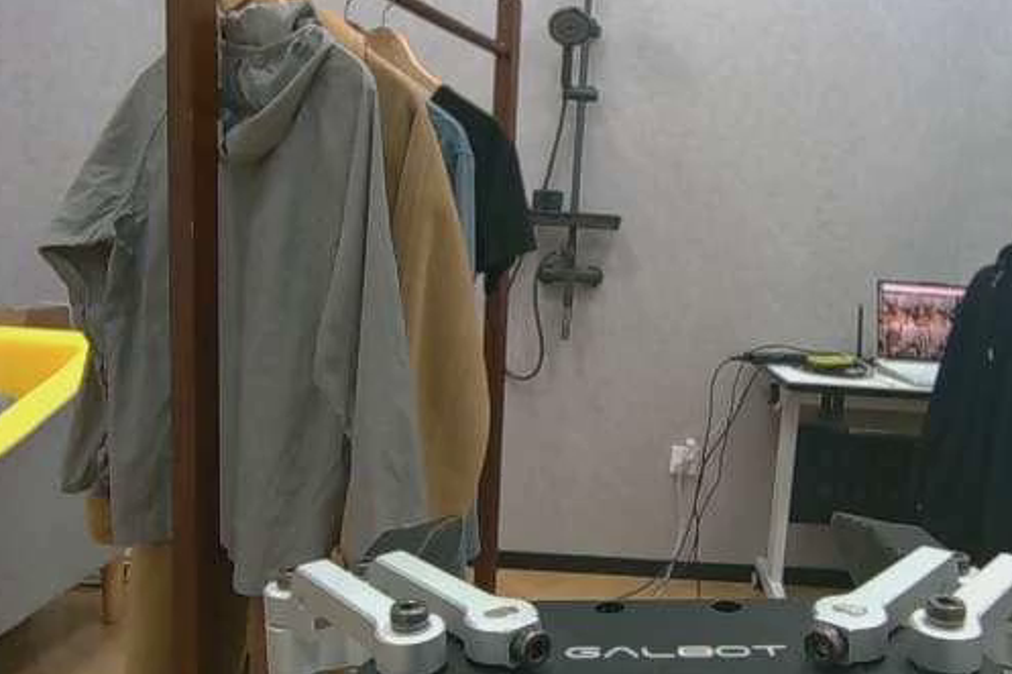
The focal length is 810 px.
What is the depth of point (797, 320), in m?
2.496
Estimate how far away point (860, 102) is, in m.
2.418
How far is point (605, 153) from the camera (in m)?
2.422
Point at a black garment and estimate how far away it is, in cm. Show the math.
Location: (503, 225)
Edges: (468, 102), (511, 266)
Size in pixels = sqrt((511 - 468)**2 + (266 - 102)**2) = 170 px
Actual size ~ 24.0 cm
Distance from the camera = focal length * actual size / size in pixels = 810 * 24.0 / 170 = 114.4 cm
